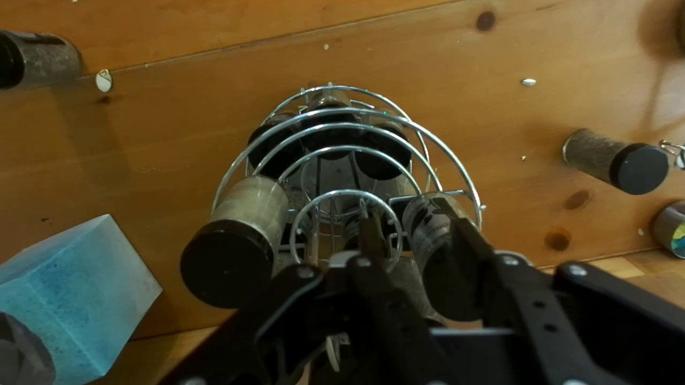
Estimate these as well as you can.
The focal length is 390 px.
Order the spot at x=73, y=345 and the spot at x=511, y=78 by distance to the camera: which is closest? Answer: spot at x=73, y=345
How far into the scene is the spot at x=92, y=254, counting from the camera in centimeters? Leave out the unit. Answer: 36.2
Range to the spot at x=518, y=155 in centimeters? Leave out the unit. Answer: 40.8
Please report the distance between the lens and the spot at x=251, y=285. Use centimeters. Leave out the unit. Answer: 19.7
Work out how far the spot at x=511, y=78 is from the spot at x=251, y=285. Use centimeters. Leave out the unit. Answer: 31.9
From the camera, how far is the spot at x=135, y=146 in centimeters? Leave out the unit. Answer: 38.4
How far is the spot at x=121, y=256 from me, looking through this camera in centimeters? Leave out the unit. Answer: 39.5
What is the true 3D distance from the spot at x=92, y=254 to the spot at x=135, y=146 in centimeters? Leave out the unit. Answer: 10.9
